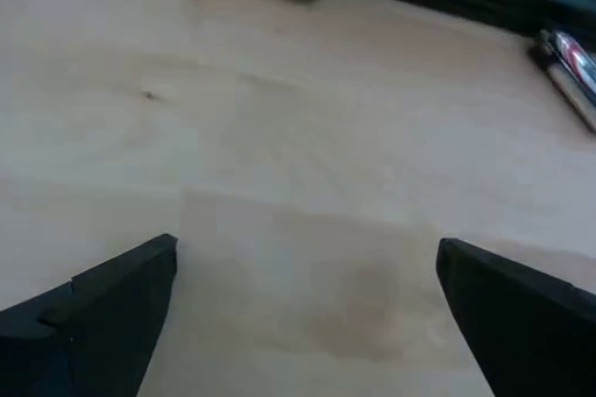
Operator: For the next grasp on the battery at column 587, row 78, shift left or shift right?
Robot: right
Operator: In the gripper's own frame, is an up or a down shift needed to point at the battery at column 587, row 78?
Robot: up
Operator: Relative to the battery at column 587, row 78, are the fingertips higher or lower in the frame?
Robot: lower
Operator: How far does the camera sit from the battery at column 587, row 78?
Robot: 14.9 centimeters
